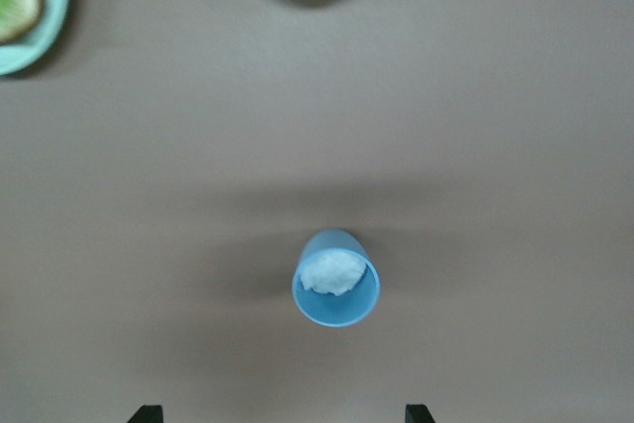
1. Someone wants to drag the greyer blue cup @ (335, 279) to the green plate @ (14, 47). Do they drag it right or left in the picture?
A: left B: right
A: left
2. Does moving the gripper forward 67 cm result in the fingertips stopping short of the greyer blue cup @ (335, 279)?
A: Yes B: No
B: No
3. Which vertical direction in the image is the green plate @ (14, 47) from the greyer blue cup @ (335, 279)? Pick up or down.
A: down B: up
B: up
4. Would a 37 cm advance along the gripper axis move the fingertips beyond the level of the green plate @ (14, 47)?
A: No B: Yes
B: Yes
